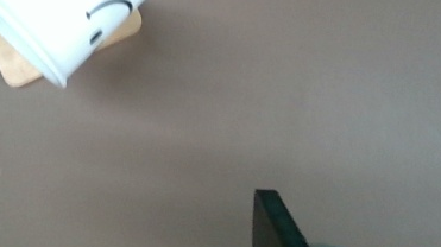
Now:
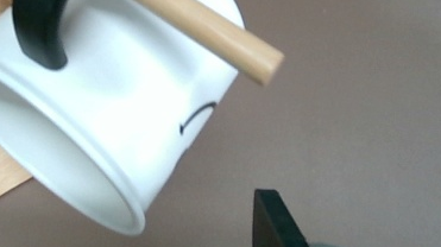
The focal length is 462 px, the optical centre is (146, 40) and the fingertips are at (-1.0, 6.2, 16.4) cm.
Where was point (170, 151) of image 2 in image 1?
[82, 32]
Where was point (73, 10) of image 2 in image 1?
out of view
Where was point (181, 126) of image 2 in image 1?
[87, 13]
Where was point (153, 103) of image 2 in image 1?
out of view
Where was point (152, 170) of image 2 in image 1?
[69, 47]
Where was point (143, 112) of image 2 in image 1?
[53, 0]
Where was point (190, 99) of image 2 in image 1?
out of view
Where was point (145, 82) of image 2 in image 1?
out of view
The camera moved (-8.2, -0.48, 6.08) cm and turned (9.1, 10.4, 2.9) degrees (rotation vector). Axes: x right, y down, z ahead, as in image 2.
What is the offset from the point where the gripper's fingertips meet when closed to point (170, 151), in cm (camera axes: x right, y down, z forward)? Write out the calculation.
Same point in image 1: (82, 32)
Lens distortion: small
With the camera's turn undone = (82, 32) rotated by (-9.1, -10.4, -2.9) degrees = (-6, 113)
Disparity in x = -6 - 170 = -176 px
Pixels from centre = -6 - 146 = -152 px
Depth = (focal length * move right - pixels from centre * move ahead) / disparity = (462 * (-8.2) - (-152) * 6.08) / (-176) = (-3788.4 - (-924.16)) / (-176) = -2864.24 / (-176) = 16.3 cm
Right of the camera = (x - centre x) * depth / focal length = (170 - 146) * 16.3 / 462 = 0.8 cm
Down from the camera = (y - centre y) * depth / focal length = (151 - 40) * 16.3 / 462 = 3.9 cm
Offset = (right, down, depth) - fingertips = (0.8, 3.9, 16.3) - (-1.0, 6.2, 16.4) = (1.8, -2.3, -0.1) cm
Is that point where the fingertips would close? no
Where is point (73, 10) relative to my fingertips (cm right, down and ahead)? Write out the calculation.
Same point in image 1: out of view, so can't triangulate
Depth ~ 14.7 cm
Right of the camera = (x - centre x) * depth / focal length = (73 - 146) * 14.7 / 462 = -2.3 cm
Down from the camera = (y - centre y) * depth / focal length = (10 - 40) * 14.7 / 462 = -1.0 cm
Offset = (right, down, depth) - fingertips = (-2.3, -1.0, 14.7) - (-1.0, 6.2, 16.4) = (-1.3, -7.2, -1.7) cm
Is that point where the fingertips would close? no
